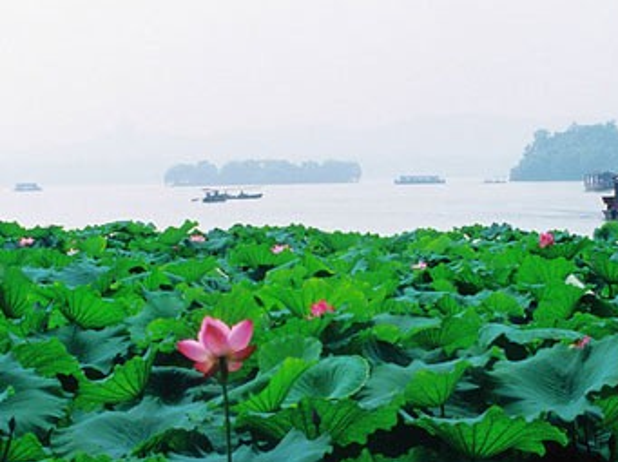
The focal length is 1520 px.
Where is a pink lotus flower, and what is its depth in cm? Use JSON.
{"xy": [218, 346], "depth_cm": 418.1}
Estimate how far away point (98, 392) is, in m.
5.264
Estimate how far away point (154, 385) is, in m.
5.396
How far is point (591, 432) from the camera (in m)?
5.026
